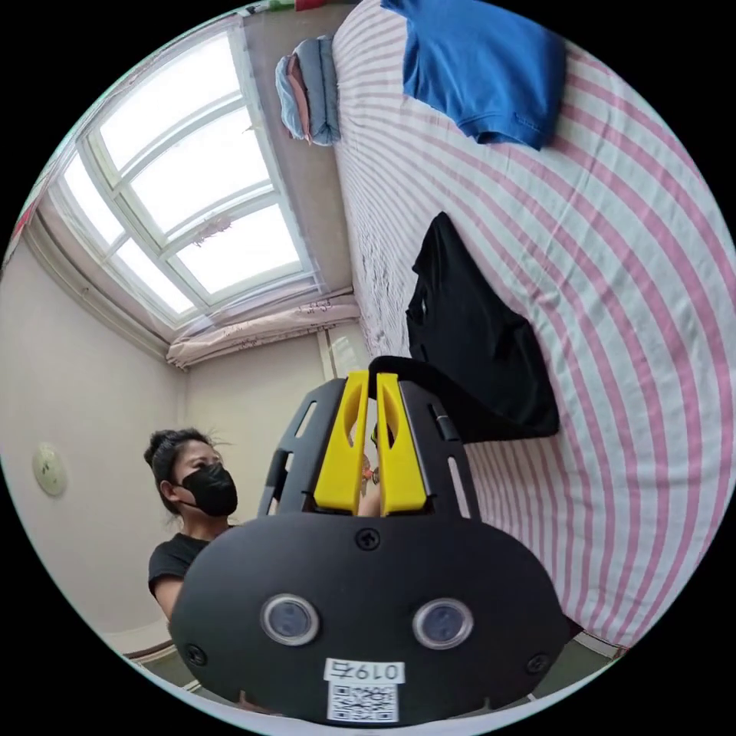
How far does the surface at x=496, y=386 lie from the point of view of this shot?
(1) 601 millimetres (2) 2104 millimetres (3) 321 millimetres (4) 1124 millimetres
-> (3) 321 millimetres
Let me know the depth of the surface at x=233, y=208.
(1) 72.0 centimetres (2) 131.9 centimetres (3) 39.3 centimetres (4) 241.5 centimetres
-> (2) 131.9 centimetres
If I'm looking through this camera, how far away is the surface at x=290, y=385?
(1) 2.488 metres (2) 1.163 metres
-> (1) 2.488 metres
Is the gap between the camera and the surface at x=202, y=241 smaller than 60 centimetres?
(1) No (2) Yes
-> (1) No
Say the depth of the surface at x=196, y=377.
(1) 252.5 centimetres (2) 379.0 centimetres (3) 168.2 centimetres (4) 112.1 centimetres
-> (1) 252.5 centimetres
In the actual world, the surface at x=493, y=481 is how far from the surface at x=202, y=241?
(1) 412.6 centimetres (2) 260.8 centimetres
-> (2) 260.8 centimetres
